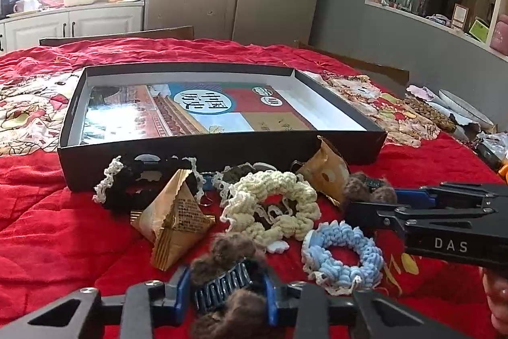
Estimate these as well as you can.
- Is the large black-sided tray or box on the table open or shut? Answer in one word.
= Open
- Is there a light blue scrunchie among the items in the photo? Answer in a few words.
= Yes, there is.
- In the real world, how wide is the cream scrunchie at pixel [268, 209]? Use inches. Number only.
= 2.5
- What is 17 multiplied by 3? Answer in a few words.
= Fifty-one
- Check which of the cream scrunchie at pixel [268, 209] and the tan packet at pixel [325, 173] is farther from the camera.
= tan packet
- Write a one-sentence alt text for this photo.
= Black grippers reach toward scrunchies and triangular packets lying on a red cloth in front of a shallow box.
